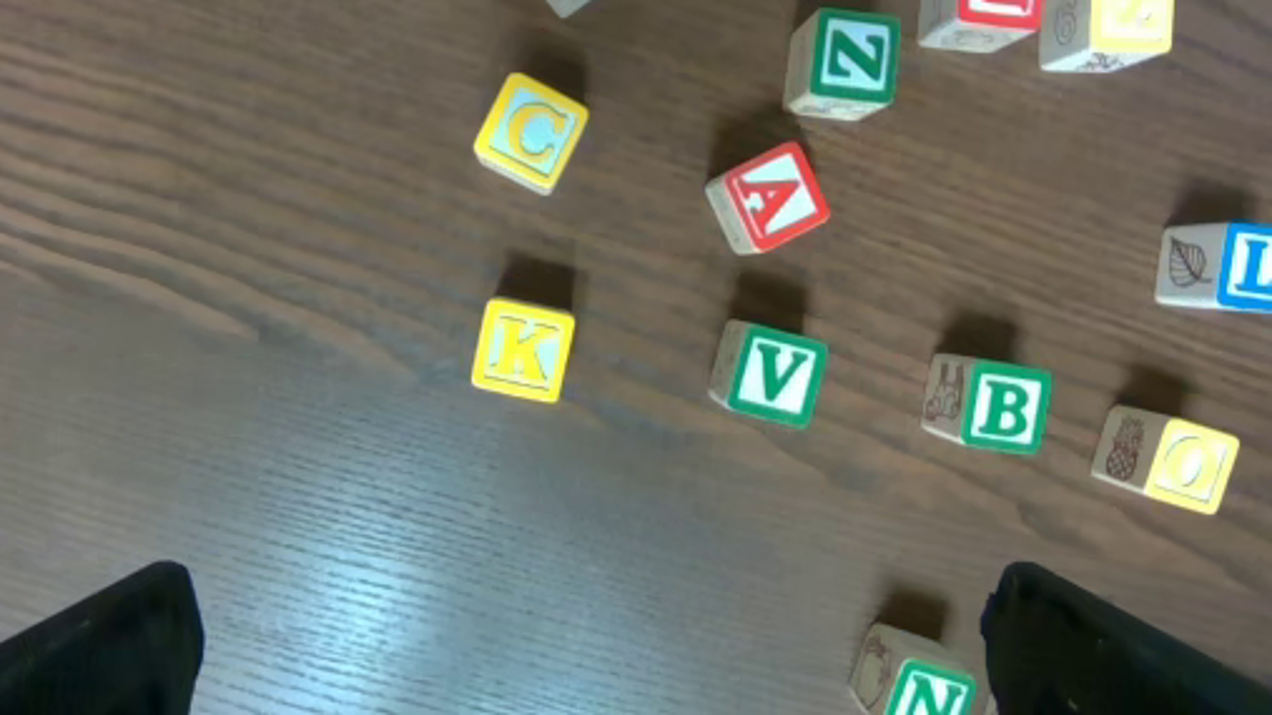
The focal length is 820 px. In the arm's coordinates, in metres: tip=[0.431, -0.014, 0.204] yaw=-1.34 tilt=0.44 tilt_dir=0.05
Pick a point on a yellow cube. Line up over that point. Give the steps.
Yellow cube: at (538, 121)
Spot straight below the gripper: (533, 398)
Offset right in the image ≈ 0.000 m
Offset up in the image ≈ 0.096 m
Image right, in the arm's axes = (cos(yaw), sin(yaw)) = (cos(-1.34), sin(-1.34)) = (0.229, -0.973)
Image up, in the arm's axes = (-sin(yaw), cos(yaw)) = (0.973, 0.229)
Move = offset right × image right + offset up × image up = 0.000 × (0.229, -0.973) + 0.096 × (0.973, 0.229) = (0.093, 0.022) m
Goal = tip + move = (0.431, -0.014) + (0.093, 0.022) = (0.524, 0.008) m
Length of the move = √(0.093² + 0.022²) = 0.096 m
Lined up to begin with (within 0.02 m)? 0.096 ≥ 0.02, so no
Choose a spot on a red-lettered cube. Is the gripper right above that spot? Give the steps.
Red-lettered cube: at (766, 196)
Spot straight below the gripper: (533, 398)
Offset right in the image ≈ 0.077 m
Offset up in the image ≈ 0.072 m
Image right, in the arm's axes = (cos(yaw), sin(yaw)) = (cos(-1.34), sin(-1.34)) = (0.229, -0.973)
Image up, in the arm's axes = (-sin(yaw), cos(yaw)) = (0.973, 0.229)
Move = offset right × image right + offset up × image up = 0.077 × (0.229, -0.973) + 0.072 × (0.973, 0.229) = (0.088, -0.058) m
Goal = tip + move = (0.431, -0.014) + (0.088, -0.058) = (0.519, -0.072) m
Length of the move = √(0.088² + (-0.058)²) = 0.105 m
Lined up (within 0.02 m)? 0.105 ≥ 0.02, so no
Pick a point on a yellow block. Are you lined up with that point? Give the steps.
Yellow block: at (525, 332)
Spot straight below the gripper: (533, 398)
Offset right in the image ≈ -0.003 m
Offset up in the image ≈ 0.025 m
Image right, in the arm's axes = (cos(yaw), sin(yaw)) = (cos(-1.34), sin(-1.34)) = (0.229, -0.973)
Image up, in the arm's axes = (-sin(yaw), cos(yaw)) = (0.973, 0.229)
Move = offset right × image right + offset up × image up = -0.003 × (0.229, -0.973) + 0.025 × (0.973, 0.229) = (0.024, 0.009) m
Goal = tip + move = (0.431, -0.014) + (0.024, 0.009) = (0.455, -0.005) m
Length of the move = √(0.024² + 0.009²) = 0.026 m
Lined up (within 0.02 m)? 0.026 ≥ 0.02, so no
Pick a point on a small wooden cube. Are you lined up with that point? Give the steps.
Small wooden cube: at (844, 43)
Spot straight below the gripper: (533, 398)
Offset right in the image ≈ 0.102 m
Offset up in the image ≈ 0.125 m
Image right, in the arm's axes = (cos(yaw), sin(yaw)) = (cos(-1.34), sin(-1.34)) = (0.229, -0.973)
Image up, in the arm's axes = (-sin(yaw), cos(yaw)) = (0.973, 0.229)
Move = offset right × image right + offset up × image up = 0.102 × (0.229, -0.973) + 0.125 × (0.973, 0.229) = (0.145, -0.071) m
Goal = tip + move = (0.431, -0.014) + (0.145, -0.071) = (0.576, -0.085) m
Length of the move = √(0.145² + (-0.071)²) = 0.161 m
Lined up (within 0.02 m)? 0.161 ≥ 0.02, so no
